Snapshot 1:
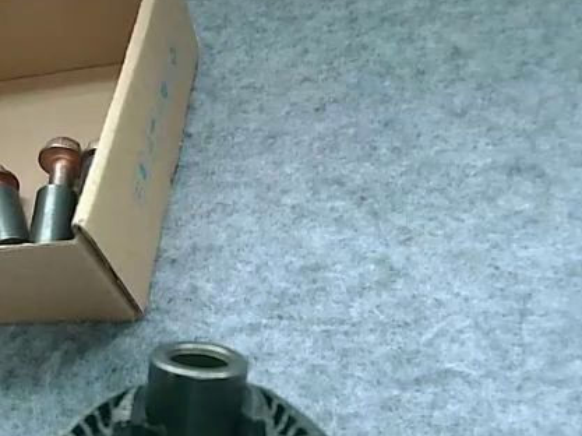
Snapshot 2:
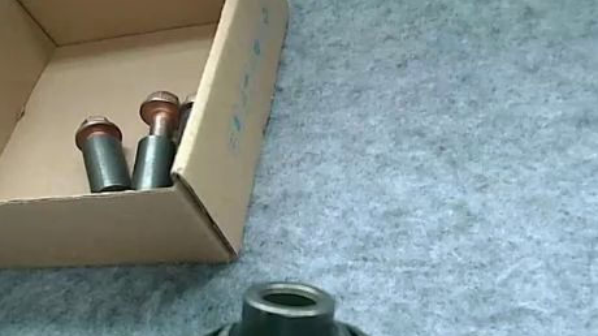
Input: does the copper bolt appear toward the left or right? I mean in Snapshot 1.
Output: left
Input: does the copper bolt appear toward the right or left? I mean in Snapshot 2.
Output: left
